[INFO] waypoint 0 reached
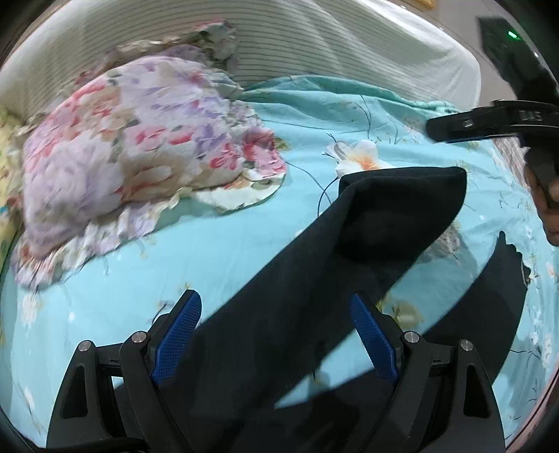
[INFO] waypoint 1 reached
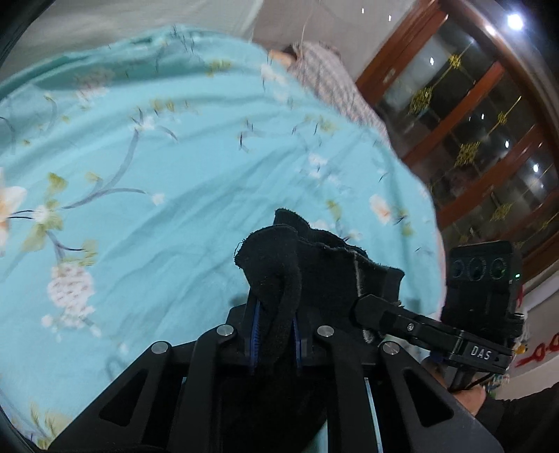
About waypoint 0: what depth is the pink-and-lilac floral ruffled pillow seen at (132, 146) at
Roughly 7.5 in.

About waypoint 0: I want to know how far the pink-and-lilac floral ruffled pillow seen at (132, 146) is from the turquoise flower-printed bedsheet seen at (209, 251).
Looks like 6.0 in.

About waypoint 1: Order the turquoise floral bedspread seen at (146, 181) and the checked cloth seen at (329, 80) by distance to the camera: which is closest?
Pretty sure it's the turquoise floral bedspread.

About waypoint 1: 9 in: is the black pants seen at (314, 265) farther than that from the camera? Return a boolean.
false

